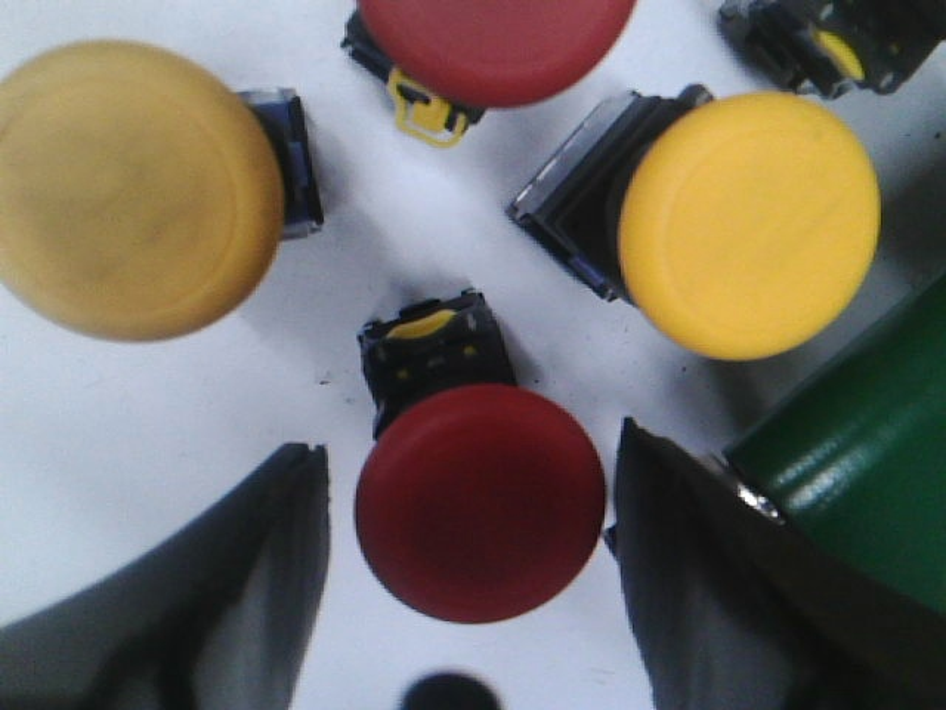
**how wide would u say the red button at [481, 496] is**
37 millimetres

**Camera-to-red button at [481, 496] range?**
107 millimetres

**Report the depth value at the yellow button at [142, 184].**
91 millimetres

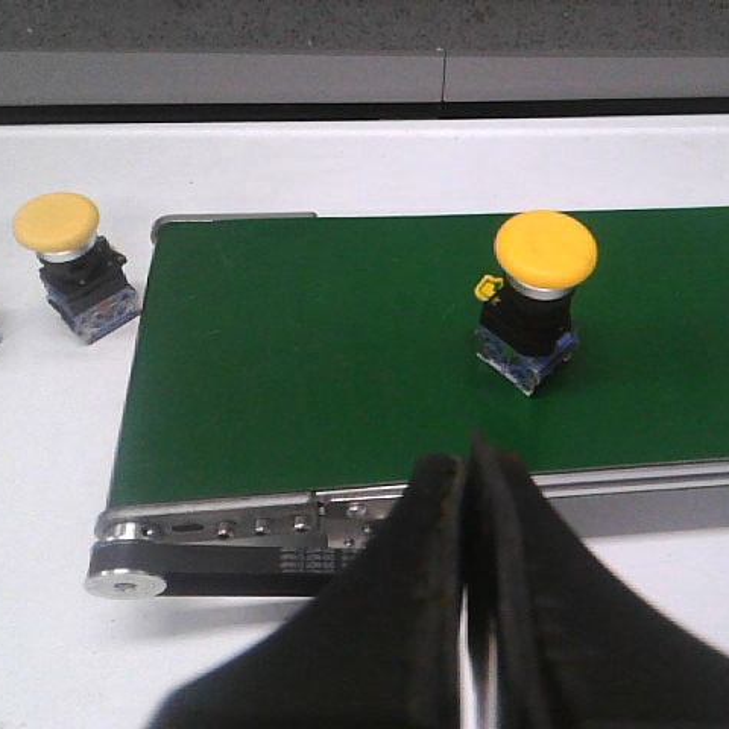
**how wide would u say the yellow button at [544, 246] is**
37 millimetres

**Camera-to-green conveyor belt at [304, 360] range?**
325 millimetres

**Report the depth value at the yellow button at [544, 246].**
274 millimetres

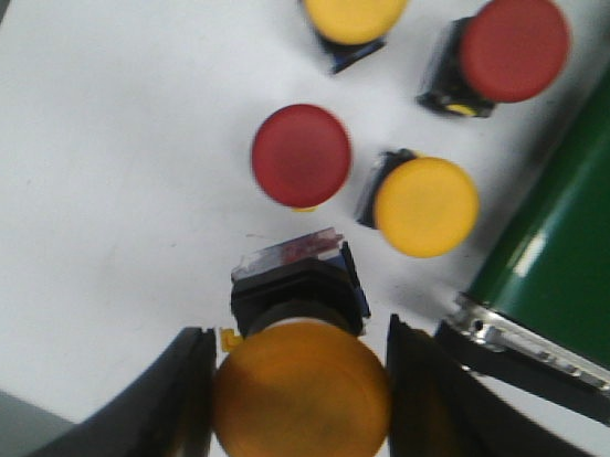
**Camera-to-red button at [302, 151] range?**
200 millimetres

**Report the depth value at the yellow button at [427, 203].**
204 millimetres

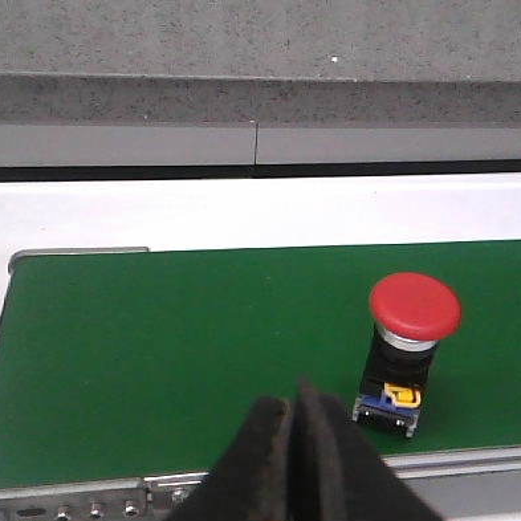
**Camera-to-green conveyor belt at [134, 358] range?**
334 millimetres

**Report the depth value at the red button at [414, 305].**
282 millimetres

